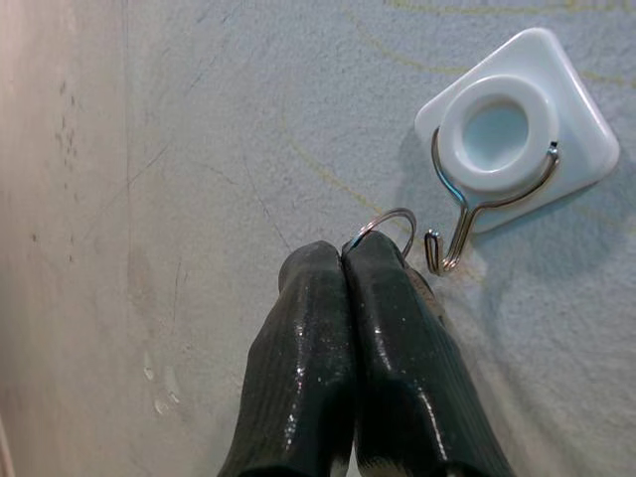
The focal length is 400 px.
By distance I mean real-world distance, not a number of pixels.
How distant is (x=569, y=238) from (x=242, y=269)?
0.466 ft

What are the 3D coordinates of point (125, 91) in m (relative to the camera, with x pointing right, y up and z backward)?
(-0.137, 0.102, -0.289)

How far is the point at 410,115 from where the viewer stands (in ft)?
0.40

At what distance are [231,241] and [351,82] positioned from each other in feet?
0.34

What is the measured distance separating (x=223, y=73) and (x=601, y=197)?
173mm

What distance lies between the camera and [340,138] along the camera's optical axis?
0.15 m

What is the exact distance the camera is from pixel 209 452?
0.24 meters

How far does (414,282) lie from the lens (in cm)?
8.6

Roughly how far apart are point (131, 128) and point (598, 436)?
0.30m

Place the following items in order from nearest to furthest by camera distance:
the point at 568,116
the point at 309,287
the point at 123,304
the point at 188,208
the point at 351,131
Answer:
the point at 309,287 < the point at 568,116 < the point at 351,131 < the point at 188,208 < the point at 123,304

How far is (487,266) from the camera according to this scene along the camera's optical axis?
0.11 metres

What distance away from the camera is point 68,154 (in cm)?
41.9

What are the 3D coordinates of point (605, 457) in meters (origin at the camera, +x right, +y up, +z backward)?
(0.067, -0.052, -0.094)

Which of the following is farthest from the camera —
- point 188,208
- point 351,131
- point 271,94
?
point 188,208

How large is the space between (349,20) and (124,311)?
0.30 m

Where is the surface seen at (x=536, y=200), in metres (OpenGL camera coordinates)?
(0.053, 0.008, -0.097)

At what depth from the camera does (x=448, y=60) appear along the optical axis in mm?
113

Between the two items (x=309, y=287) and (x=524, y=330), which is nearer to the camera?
(x=309, y=287)

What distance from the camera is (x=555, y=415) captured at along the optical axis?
0.332 ft

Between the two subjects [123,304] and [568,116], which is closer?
[568,116]

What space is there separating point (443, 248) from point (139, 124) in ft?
0.79

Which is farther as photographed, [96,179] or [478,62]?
[96,179]

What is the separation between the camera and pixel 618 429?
0.304 feet
